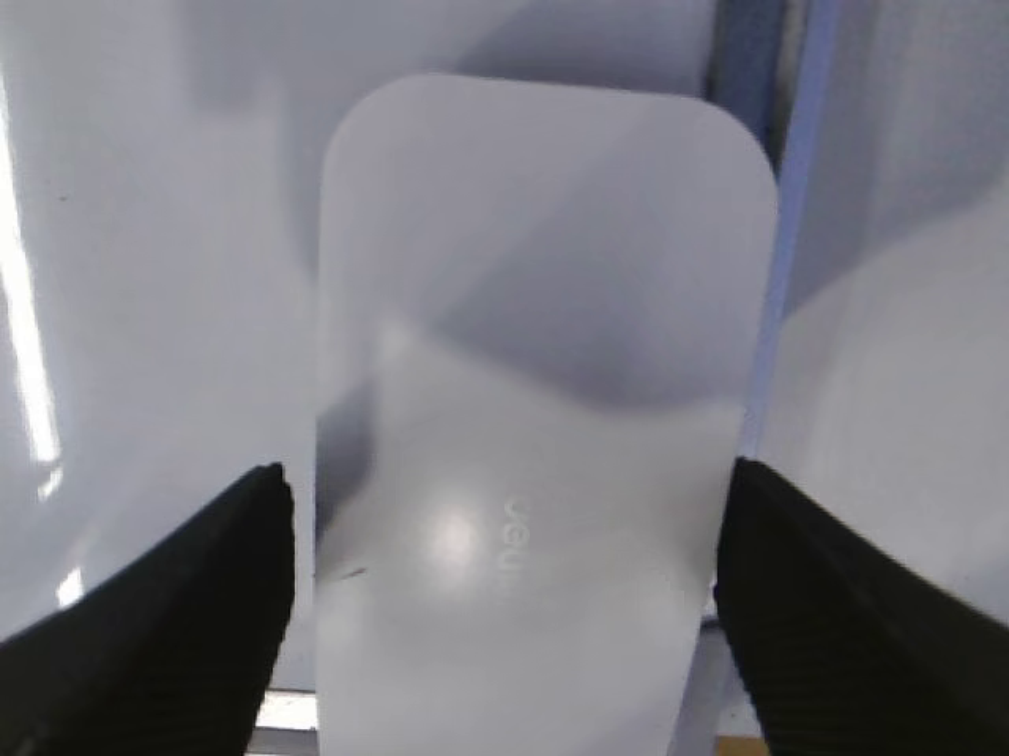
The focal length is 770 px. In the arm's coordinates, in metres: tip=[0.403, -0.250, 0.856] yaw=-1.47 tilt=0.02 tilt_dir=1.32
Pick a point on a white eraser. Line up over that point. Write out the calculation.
White eraser: pixel (536, 394)
Spot straight below the gripper: (500, 511)
Gap right in the image ≈ 0.005 m
Gap up in the image ≈ 0.021 m
Image right, in the arm's axes = (cos(yaw), sin(yaw)) = (cos(-1.47), sin(-1.47)) = (0.101, -0.995)
Image up, in the arm's axes = (-sin(yaw), cos(yaw)) = (0.995, 0.101)
Move = gap right × image right + gap up × image up = 0.005 × (0.101, -0.995) + 0.021 × (0.995, 0.101) = (0.021, -0.003) m
New position = tip + move = (0.403, -0.250) + (0.021, -0.003) = (0.424, -0.253) m
Length of the move = √(0.021² + (-0.003)²) = 0.021 m
Lined up to begin with (within 0.02 m)? 0.021 ≥ 0.02, so no
